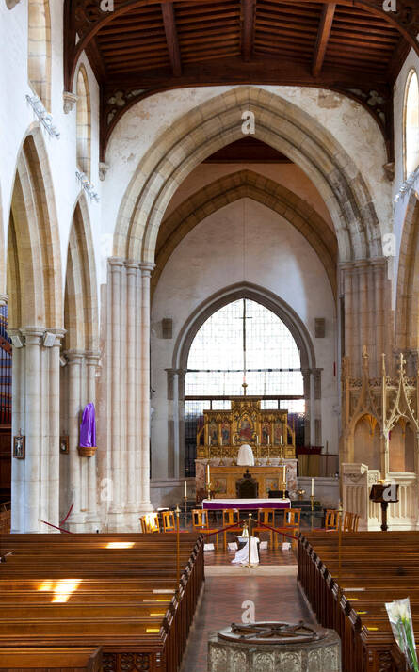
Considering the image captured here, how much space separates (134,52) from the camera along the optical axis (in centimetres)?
1948

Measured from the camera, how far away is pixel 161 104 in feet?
68.5

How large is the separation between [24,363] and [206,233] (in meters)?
15.9

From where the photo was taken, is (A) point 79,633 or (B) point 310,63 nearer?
(A) point 79,633

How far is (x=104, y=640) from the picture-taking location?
6.79 meters

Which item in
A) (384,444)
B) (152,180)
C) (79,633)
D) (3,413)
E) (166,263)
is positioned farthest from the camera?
(166,263)

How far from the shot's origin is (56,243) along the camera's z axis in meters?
15.8

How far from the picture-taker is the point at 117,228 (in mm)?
20800

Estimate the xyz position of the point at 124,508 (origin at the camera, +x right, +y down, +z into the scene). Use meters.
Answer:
(-1.71, 3.48, 20.14)

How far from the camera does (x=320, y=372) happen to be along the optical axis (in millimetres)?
29974

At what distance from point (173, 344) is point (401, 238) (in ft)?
39.4

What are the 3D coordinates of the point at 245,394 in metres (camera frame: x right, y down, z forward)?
(0.99, 1.63, 27.70)

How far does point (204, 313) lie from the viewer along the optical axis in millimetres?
30872

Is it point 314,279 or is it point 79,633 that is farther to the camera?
point 314,279

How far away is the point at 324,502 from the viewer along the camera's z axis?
2601cm

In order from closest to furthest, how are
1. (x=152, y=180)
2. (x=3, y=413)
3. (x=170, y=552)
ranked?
(x=170, y=552), (x=152, y=180), (x=3, y=413)

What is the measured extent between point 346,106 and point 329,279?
9658mm

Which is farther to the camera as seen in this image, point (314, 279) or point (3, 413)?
point (314, 279)

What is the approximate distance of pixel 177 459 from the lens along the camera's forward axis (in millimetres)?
29759

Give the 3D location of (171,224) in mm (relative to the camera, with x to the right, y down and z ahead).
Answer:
(-1080, -3209, 29551)

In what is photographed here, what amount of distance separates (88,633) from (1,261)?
5.62 metres

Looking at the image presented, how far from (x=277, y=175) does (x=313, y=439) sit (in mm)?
7765

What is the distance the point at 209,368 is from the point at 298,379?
2.77 metres
